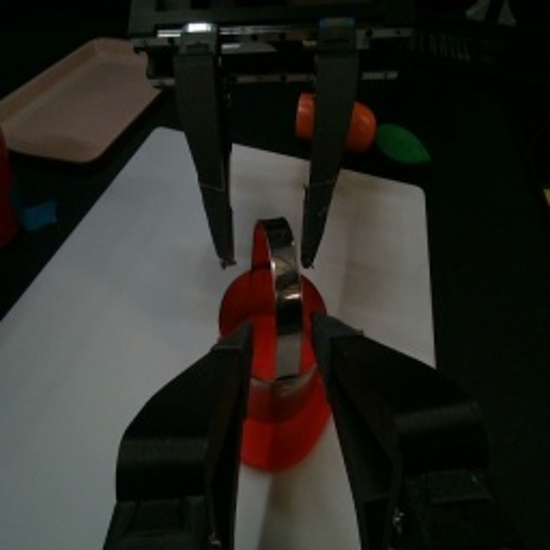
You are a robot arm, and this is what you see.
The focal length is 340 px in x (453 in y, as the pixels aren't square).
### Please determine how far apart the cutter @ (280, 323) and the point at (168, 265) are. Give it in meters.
Around 0.131 meters

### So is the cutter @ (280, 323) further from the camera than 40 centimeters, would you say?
No

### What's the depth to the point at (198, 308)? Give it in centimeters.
Around 22.3 centimeters

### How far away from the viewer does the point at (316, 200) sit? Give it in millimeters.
Around 178 millimeters

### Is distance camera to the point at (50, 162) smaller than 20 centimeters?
No

